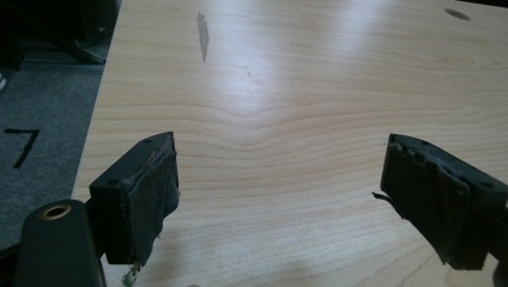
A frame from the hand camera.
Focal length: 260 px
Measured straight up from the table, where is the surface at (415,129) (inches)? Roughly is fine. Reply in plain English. Its height is 0 in.
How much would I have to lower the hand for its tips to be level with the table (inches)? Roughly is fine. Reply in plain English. The drop is 1 in.
